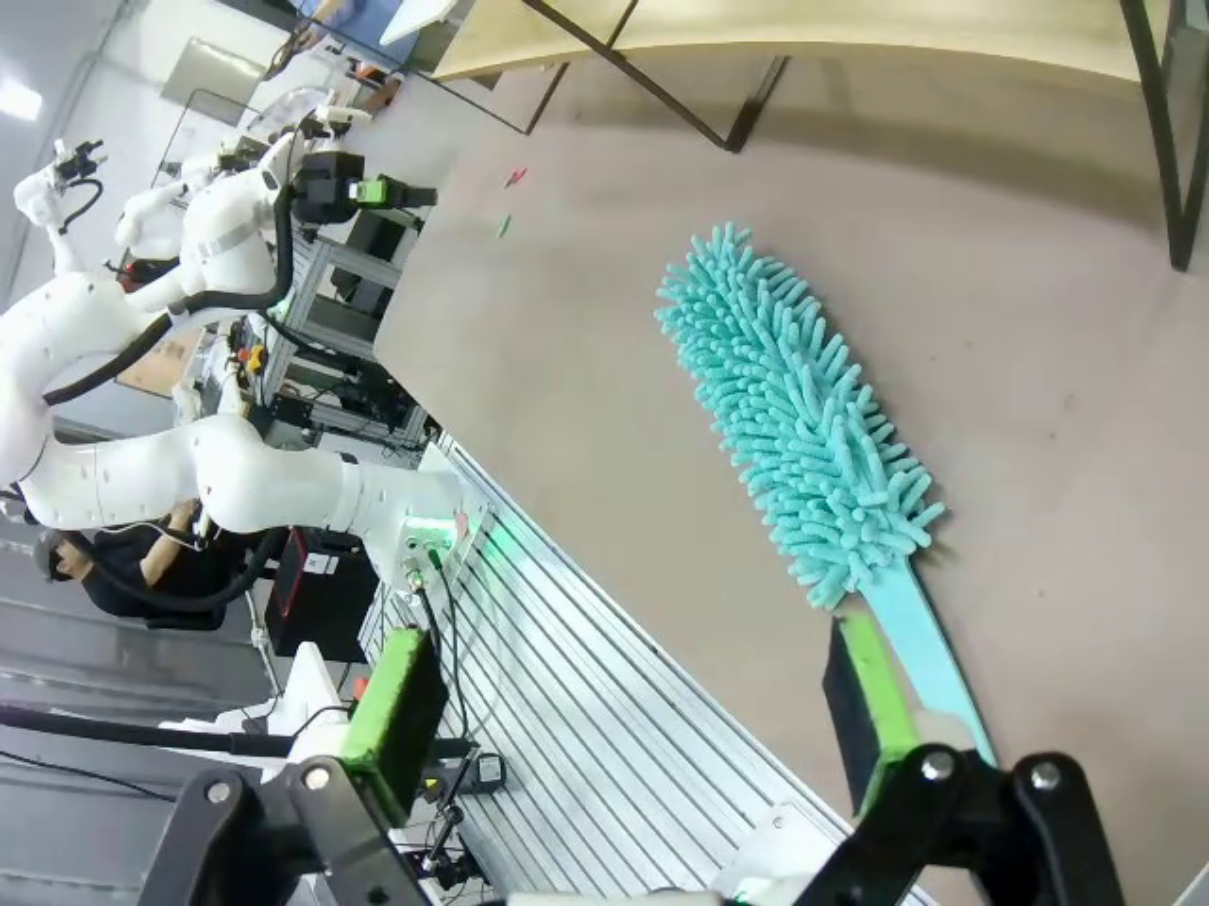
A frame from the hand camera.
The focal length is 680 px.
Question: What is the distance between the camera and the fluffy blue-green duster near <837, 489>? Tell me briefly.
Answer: 396 millimetres.

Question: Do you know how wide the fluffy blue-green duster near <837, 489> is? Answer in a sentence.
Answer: It's about 107 millimetres across.

